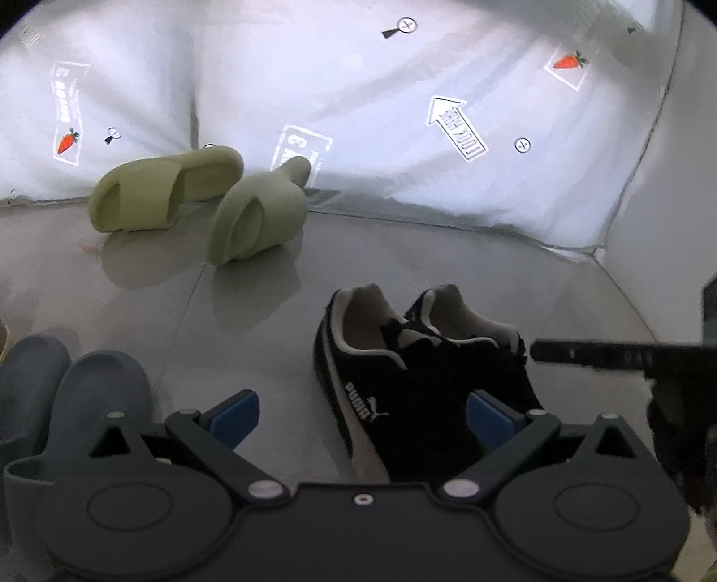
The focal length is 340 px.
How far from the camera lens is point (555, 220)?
1.958 feet

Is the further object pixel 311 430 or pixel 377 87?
pixel 377 87

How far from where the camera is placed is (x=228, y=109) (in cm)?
42.4

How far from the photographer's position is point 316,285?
1.317ft

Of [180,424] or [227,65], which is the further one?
[227,65]

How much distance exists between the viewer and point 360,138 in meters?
0.486

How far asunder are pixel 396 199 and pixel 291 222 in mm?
250

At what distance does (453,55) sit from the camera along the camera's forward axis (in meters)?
0.383

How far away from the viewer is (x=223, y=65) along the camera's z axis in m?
0.369

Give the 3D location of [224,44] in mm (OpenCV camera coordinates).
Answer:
(-203, -388, 342)

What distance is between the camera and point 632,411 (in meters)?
0.340

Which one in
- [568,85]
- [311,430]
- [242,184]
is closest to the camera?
[311,430]

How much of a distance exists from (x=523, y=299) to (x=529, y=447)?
0.447 meters

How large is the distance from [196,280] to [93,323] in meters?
0.139

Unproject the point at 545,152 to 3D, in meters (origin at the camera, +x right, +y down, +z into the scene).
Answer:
(0.336, -0.288, 0.501)

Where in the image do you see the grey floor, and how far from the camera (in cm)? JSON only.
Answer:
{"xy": [447, 250], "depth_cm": 52.1}

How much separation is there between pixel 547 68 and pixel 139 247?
0.692m

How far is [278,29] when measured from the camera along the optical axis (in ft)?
1.120
